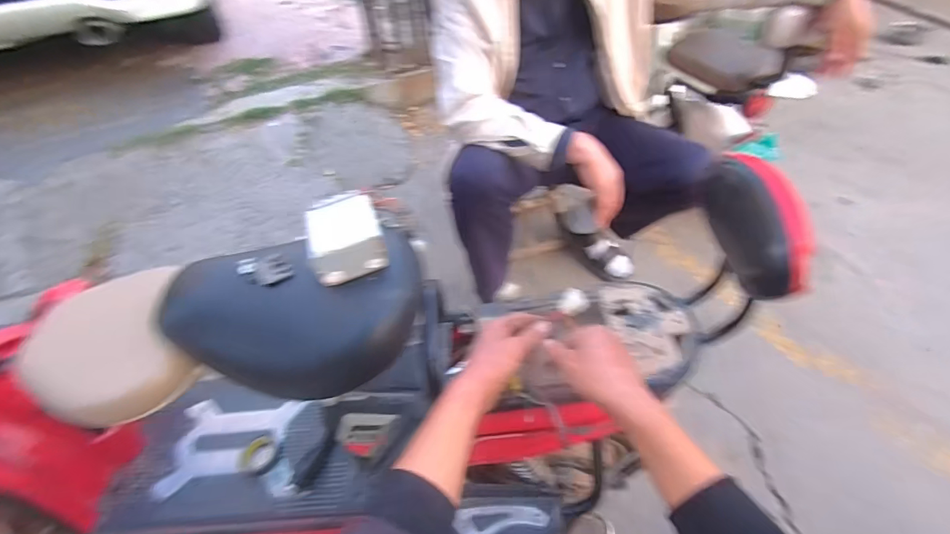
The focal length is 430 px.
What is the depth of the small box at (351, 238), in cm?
47.6
